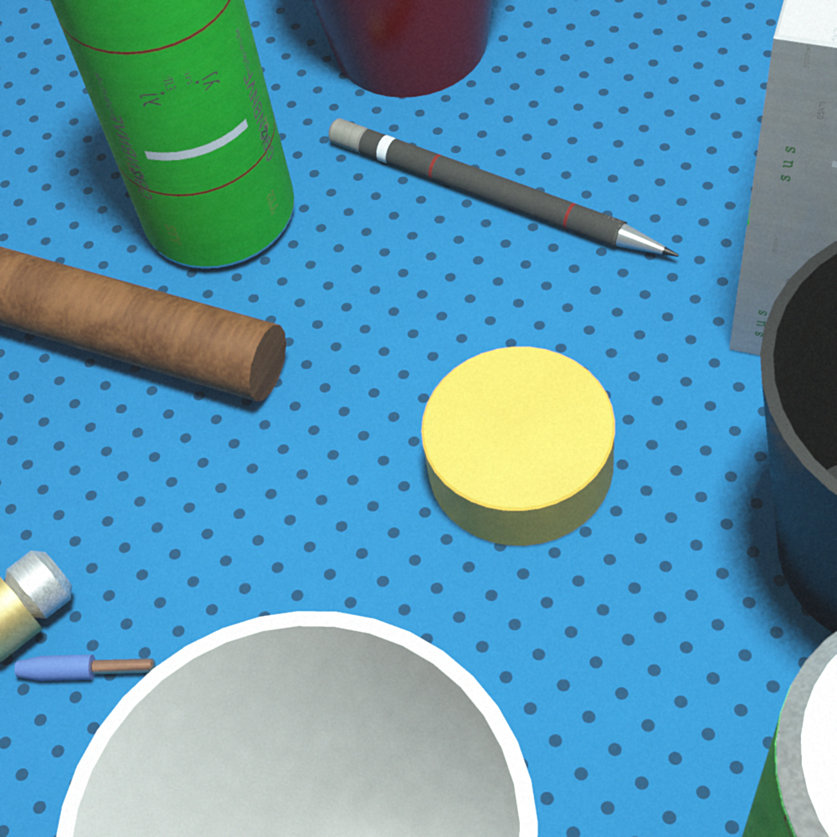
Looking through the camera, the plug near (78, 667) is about 40 cm away.
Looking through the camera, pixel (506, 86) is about 52 cm away.
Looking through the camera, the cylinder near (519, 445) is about 41 cm away.
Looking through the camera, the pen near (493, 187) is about 48 cm away.
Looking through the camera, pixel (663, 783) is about 38 cm away.
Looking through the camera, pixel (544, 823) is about 37 cm away.
